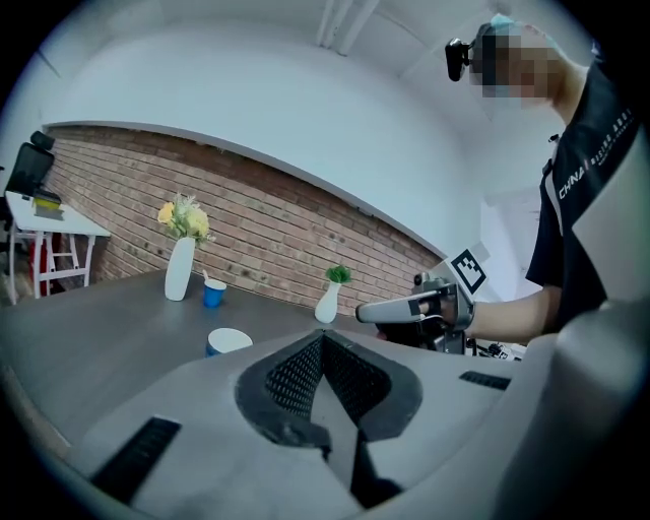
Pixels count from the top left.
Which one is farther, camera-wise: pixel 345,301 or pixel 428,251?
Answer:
pixel 428,251
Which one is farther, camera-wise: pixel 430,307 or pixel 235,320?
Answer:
pixel 235,320
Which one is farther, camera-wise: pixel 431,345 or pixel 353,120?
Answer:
pixel 353,120
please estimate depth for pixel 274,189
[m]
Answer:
about 0.776 metres
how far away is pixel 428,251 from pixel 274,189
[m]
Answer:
about 1.269 metres
